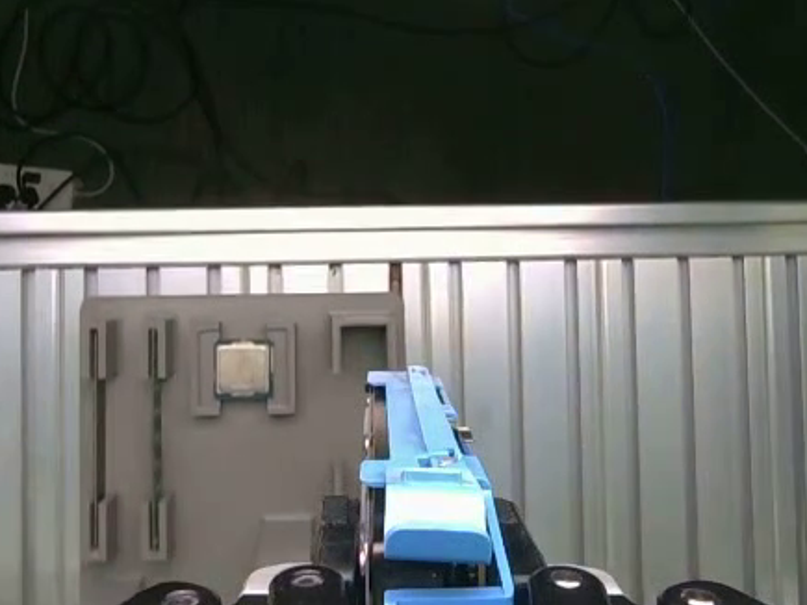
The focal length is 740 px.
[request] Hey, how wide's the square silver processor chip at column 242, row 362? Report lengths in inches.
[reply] 1.3 inches
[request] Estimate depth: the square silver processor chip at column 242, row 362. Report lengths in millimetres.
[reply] The camera is 457 millimetres from the square silver processor chip at column 242, row 362.
